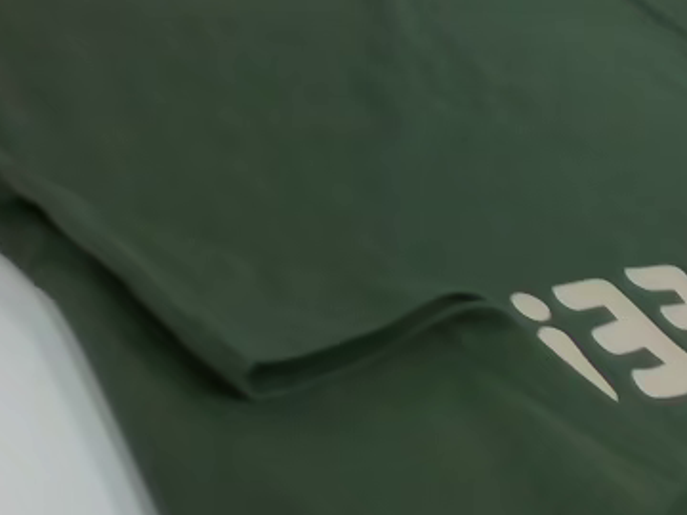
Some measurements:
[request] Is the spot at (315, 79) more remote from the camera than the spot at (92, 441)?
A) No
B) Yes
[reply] B
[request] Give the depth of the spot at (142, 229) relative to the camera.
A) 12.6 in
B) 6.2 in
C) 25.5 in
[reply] A
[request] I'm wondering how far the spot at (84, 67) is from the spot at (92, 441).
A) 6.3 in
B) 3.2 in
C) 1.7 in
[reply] A
